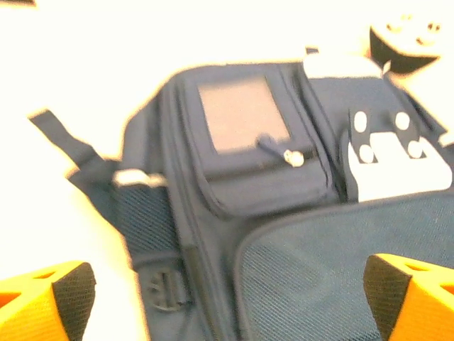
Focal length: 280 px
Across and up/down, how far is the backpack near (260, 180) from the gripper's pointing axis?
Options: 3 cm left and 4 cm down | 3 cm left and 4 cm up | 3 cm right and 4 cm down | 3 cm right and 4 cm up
3 cm right and 4 cm down
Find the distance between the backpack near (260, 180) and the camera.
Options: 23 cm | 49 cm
23 cm
